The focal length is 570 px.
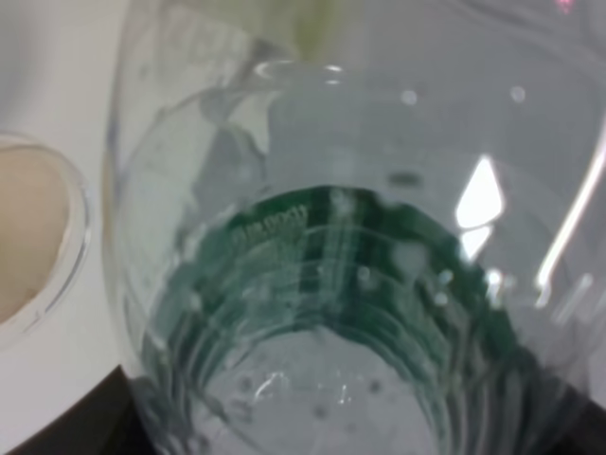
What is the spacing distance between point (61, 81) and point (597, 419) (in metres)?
0.296

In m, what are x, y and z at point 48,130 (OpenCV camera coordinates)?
(-0.132, -0.053, 0.302)

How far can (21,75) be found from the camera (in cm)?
27.9

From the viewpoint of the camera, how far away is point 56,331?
11.91 inches

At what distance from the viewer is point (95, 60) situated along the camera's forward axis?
319 mm

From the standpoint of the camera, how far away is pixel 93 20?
1.016 feet

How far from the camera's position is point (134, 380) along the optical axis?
0.306 feet

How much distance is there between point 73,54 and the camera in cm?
30.5

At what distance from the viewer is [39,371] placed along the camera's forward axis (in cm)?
29.7

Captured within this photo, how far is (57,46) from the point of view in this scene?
294 mm

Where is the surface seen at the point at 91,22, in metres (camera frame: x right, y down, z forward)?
(-0.112, -0.112, 0.309)

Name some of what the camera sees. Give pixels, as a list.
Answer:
- bottle [322,283]

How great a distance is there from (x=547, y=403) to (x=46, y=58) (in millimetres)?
284
